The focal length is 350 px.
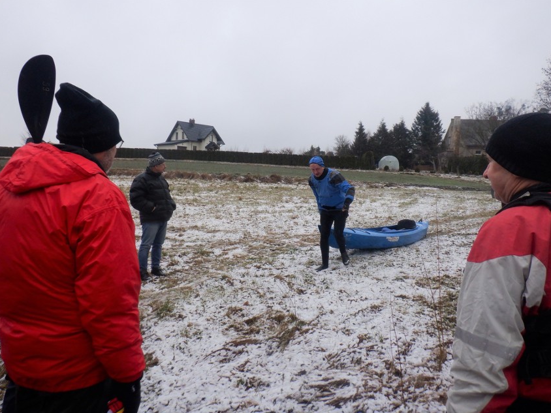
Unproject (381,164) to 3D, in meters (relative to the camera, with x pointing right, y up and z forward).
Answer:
(15.34, 6.13, 50.85)

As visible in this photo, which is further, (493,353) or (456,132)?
(456,132)

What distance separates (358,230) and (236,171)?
2167 cm

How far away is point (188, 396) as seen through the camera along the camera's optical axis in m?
3.16

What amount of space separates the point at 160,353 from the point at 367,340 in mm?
2251

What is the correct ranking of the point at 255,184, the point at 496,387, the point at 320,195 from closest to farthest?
the point at 496,387
the point at 320,195
the point at 255,184

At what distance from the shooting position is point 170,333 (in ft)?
13.7

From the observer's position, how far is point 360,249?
7637 millimetres

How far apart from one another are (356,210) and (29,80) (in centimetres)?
1240

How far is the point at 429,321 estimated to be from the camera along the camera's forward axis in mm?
4262

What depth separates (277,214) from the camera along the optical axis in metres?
11.9

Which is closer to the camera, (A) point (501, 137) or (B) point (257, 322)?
(A) point (501, 137)

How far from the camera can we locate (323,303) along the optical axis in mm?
4921

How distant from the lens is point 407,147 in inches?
2140

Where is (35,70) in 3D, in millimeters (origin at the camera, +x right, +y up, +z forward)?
(-1265, 720, 1859)

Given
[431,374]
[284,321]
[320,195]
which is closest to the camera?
[431,374]

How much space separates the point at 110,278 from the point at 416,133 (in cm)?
5876

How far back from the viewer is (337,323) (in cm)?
430

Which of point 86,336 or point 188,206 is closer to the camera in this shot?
point 86,336

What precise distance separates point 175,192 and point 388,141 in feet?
146

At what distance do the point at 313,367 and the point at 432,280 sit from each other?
310cm

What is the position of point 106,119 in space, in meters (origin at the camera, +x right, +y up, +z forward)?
(-0.88, 0.45, 1.84)

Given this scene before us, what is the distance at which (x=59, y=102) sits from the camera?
1.75 metres
